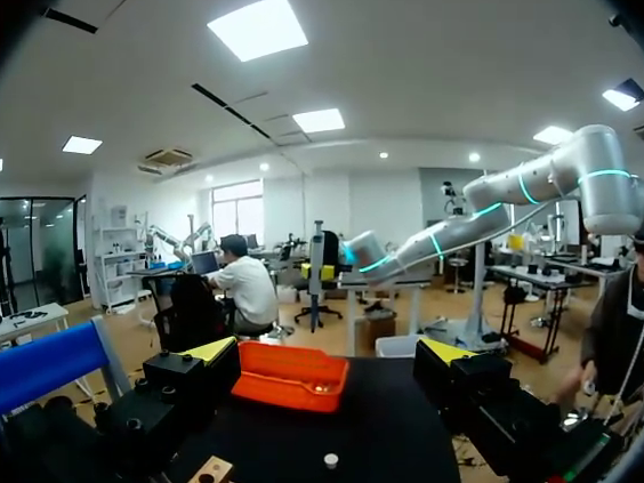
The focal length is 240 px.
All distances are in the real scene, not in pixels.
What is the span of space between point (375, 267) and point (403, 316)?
2597 mm

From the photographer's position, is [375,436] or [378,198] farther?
[378,198]

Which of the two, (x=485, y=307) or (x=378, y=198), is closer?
(x=485, y=307)

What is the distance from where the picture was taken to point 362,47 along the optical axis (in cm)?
150.9

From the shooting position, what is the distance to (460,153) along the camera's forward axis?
3808 mm

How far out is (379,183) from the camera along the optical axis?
521.3 centimetres

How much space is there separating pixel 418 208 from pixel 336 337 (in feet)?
12.211

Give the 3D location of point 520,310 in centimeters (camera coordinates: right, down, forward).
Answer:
(288.5, 96.0, 255.2)

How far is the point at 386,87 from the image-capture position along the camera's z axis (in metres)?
2.135

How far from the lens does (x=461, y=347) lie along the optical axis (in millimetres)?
1743

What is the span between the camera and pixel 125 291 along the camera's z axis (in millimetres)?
3302

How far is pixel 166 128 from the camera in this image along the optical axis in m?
2.425

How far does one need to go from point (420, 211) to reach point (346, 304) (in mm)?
2865

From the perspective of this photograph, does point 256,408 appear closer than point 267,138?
Yes

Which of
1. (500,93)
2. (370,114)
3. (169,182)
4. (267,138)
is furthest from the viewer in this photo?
(169,182)

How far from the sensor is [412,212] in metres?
5.112

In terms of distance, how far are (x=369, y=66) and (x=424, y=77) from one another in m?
0.578

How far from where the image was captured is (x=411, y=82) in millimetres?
1995

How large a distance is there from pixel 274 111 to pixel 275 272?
6.339ft

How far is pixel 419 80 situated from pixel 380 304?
99.96 inches

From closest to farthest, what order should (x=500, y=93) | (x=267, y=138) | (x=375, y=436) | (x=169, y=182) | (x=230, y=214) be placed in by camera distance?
(x=375, y=436) → (x=500, y=93) → (x=267, y=138) → (x=169, y=182) → (x=230, y=214)

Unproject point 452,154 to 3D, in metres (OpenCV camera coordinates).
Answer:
(2.462, -1.676, 3.917)

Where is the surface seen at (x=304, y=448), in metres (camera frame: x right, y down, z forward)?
(-0.034, 0.369, 0.317)
